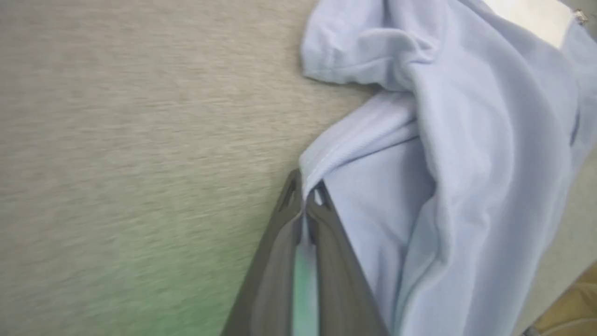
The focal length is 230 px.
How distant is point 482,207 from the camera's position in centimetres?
13.1

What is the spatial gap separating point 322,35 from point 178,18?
0.247 feet

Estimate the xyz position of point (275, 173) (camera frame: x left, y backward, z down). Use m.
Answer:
(0.010, -0.109, 0.007)

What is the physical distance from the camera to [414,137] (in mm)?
130

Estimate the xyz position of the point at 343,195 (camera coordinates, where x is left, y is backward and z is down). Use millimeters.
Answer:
(-24, -116, 18)

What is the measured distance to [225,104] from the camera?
4.31 inches

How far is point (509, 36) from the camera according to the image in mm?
175

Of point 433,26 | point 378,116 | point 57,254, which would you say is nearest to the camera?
point 57,254

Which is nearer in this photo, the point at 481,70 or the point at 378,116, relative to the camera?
the point at 378,116

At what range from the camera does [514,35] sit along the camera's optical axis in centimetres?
17.4

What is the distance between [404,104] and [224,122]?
0.318 feet

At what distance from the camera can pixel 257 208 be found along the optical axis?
0.339 feet

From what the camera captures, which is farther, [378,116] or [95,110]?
[378,116]

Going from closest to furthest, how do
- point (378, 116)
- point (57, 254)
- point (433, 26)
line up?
point (57, 254), point (378, 116), point (433, 26)

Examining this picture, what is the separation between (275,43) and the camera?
0.13 meters

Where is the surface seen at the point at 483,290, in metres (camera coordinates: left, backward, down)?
(-0.114, -0.132, 0.079)

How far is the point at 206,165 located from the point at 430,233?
11.7 cm

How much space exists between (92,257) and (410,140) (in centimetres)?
15.6

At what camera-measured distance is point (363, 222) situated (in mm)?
118

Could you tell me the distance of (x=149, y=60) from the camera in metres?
0.10

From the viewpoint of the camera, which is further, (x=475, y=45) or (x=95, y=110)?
(x=475, y=45)

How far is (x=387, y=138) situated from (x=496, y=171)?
0.262ft

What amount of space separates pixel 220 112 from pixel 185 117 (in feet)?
0.05
